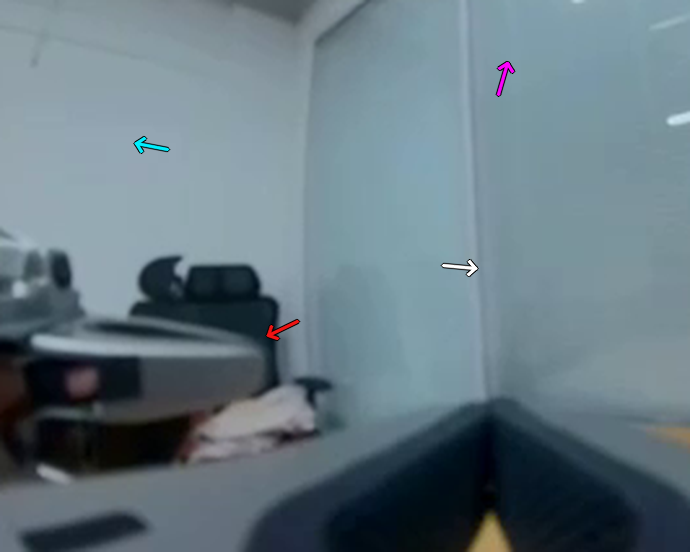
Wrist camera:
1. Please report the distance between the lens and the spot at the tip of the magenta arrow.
0.9 meters
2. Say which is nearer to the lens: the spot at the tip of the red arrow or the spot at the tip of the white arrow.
the spot at the tip of the white arrow
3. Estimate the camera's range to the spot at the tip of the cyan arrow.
1.8 meters
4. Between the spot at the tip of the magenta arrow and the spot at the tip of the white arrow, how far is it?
0.6 meters
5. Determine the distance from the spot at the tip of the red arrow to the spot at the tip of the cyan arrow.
1.1 meters
